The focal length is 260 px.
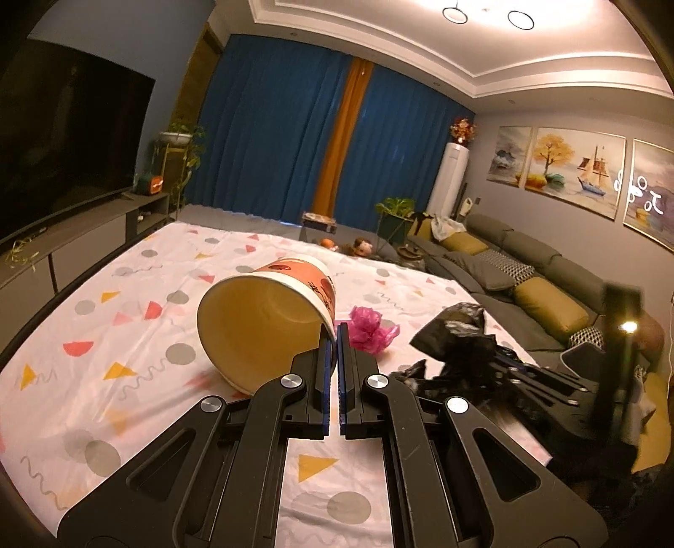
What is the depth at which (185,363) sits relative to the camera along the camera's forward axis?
0.200 m

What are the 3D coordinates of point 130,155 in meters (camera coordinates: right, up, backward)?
(-1.406, 0.776, -1.217)

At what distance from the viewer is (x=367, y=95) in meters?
2.727

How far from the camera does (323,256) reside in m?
0.564

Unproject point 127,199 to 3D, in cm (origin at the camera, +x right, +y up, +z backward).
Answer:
(-141.7, 47.4, -127.9)

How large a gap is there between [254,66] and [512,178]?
338.1 centimetres

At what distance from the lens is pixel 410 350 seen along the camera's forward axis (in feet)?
1.086

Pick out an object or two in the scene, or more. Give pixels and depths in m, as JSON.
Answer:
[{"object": "orange paper cup", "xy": [270, 311], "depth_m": 0.166}, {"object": "patterned sheet", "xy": [139, 321], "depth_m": 0.221}]

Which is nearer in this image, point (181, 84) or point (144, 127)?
point (144, 127)

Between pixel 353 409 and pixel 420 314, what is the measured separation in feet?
1.296

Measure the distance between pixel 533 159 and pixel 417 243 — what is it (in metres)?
1.698

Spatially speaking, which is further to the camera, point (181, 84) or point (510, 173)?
point (510, 173)

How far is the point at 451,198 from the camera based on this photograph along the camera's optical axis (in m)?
3.089

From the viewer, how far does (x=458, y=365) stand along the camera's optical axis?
0.652 feet

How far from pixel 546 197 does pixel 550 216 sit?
203mm

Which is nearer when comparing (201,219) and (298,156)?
(201,219)

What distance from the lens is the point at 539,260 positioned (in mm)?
1694

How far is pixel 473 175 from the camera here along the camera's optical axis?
2.993m
